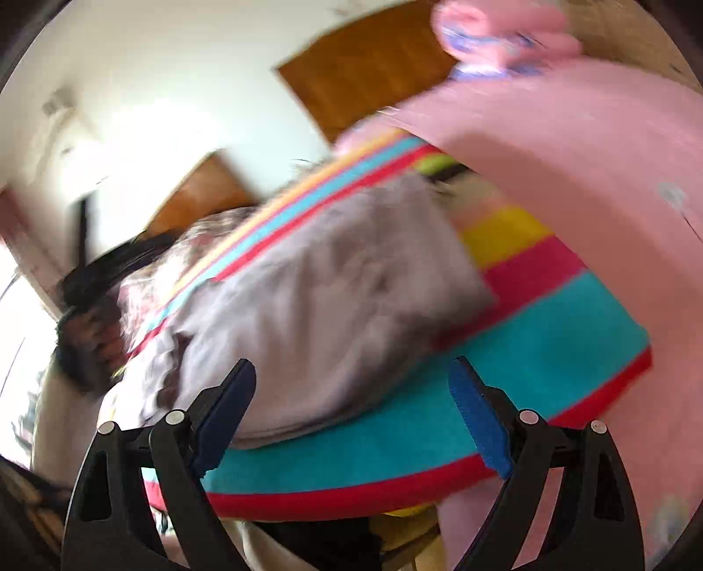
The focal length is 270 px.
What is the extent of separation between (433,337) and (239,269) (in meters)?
0.383

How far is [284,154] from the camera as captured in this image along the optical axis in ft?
4.881

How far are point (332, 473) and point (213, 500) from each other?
0.139 meters

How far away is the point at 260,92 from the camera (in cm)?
120.5

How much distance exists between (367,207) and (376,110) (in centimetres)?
131.0

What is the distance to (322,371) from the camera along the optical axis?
0.177m

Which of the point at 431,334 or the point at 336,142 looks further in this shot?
the point at 336,142

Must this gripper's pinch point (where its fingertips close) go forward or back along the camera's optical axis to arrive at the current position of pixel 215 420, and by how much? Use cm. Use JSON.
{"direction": "back", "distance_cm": 5.7}

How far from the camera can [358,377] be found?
154 millimetres

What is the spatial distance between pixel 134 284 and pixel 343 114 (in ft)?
5.982

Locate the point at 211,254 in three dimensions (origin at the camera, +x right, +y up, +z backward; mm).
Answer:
(-361, 93, -628)

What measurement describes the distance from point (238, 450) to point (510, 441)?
222 mm

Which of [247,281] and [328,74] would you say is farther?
[328,74]

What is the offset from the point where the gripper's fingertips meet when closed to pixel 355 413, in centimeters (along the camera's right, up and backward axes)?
(0.1, -4.3, -3.5)

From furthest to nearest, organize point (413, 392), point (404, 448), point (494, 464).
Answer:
point (413, 392) > point (404, 448) > point (494, 464)

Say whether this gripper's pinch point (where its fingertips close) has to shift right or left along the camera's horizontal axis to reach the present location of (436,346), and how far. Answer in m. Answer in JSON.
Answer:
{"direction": "right", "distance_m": 0.054}

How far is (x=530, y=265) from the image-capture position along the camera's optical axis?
0.535 ft

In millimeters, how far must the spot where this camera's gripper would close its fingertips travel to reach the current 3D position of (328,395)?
43

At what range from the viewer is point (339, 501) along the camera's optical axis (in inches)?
5.17

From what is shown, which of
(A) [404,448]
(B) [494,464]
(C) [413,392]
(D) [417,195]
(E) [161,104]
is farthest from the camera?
(E) [161,104]

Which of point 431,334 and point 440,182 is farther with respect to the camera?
point 440,182

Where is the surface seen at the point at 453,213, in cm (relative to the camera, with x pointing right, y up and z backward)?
(9.7, 7.4, -24.0)

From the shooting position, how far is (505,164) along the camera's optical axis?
40.4cm

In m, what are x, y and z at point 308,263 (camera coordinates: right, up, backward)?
(-0.041, 0.026, -0.252)

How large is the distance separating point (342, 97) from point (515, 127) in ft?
3.435

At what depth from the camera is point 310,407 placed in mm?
162

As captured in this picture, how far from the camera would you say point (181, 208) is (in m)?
1.547
